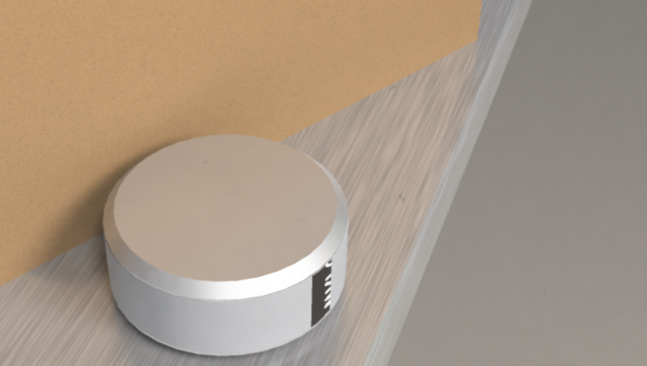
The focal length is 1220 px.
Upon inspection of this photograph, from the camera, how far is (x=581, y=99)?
1.79 meters

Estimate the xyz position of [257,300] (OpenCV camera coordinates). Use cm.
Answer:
(-2.1, 3.8, 39.4)

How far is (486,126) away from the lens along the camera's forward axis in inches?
68.43

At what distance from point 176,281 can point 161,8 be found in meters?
0.10

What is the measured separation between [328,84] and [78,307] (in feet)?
0.47

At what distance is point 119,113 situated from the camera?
433mm

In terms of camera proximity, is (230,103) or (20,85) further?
(230,103)

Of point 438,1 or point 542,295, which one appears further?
point 542,295

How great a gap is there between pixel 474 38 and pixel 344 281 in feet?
0.58

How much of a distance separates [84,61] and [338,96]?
13.7cm

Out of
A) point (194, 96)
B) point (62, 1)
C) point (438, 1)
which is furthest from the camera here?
point (438, 1)

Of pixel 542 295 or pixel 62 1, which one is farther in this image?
pixel 542 295

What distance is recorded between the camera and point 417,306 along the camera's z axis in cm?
146.4

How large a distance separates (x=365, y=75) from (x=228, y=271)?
0.15m

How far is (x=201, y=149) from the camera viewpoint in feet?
1.45

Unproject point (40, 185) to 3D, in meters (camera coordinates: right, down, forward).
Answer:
(-0.099, 0.001, 0.425)

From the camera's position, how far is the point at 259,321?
0.40 metres

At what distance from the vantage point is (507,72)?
1842mm

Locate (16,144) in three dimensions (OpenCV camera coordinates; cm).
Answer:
(-10.3, -1.3, 40.8)

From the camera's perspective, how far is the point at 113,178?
1.468 feet

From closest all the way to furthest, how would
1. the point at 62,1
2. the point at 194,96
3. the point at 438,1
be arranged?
the point at 62,1 → the point at 194,96 → the point at 438,1

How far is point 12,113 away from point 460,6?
224 millimetres

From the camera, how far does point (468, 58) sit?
553mm
